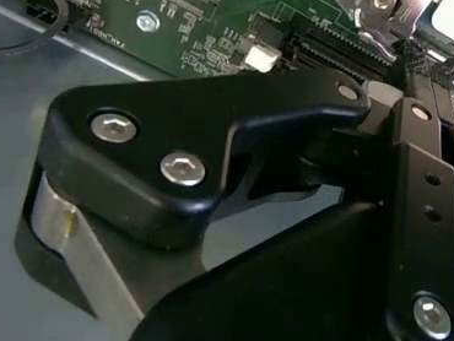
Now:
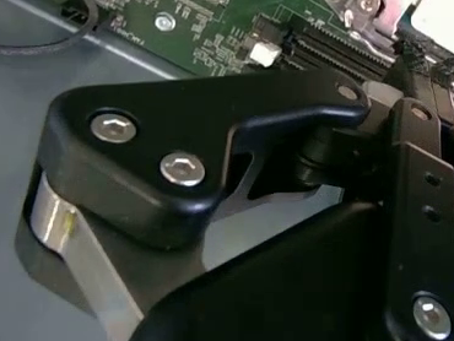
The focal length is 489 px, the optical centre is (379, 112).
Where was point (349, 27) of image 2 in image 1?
[359, 28]
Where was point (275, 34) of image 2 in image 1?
[274, 36]
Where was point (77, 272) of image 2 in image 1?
on the gripper
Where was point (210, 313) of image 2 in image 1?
on the gripper
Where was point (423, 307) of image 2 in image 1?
on the gripper
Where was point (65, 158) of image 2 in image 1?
on the gripper
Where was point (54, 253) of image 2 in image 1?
on the gripper
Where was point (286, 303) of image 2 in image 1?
on the gripper
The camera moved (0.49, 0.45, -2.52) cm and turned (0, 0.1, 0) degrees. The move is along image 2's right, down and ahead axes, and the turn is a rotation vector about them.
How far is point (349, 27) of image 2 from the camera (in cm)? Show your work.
Same point in image 1: (359, 28)
Lens distortion: small
With the camera's turn undone = (359, 28) rotated by (0, -0.1, 0) degrees = (358, 28)
Shift in x = 358 - 349 = 9 px, too small to triangulate
Estimated depth: about 19.0 cm
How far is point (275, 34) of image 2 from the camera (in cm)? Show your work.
Same point in image 1: (274, 36)
Lens distortion: small
With the camera's turn undone = (274, 36) rotated by (0, -0.1, 0) degrees = (273, 36)
Shift in x = 273 - 275 = -2 px, too small to triangulate
Estimated depth: about 17.7 cm
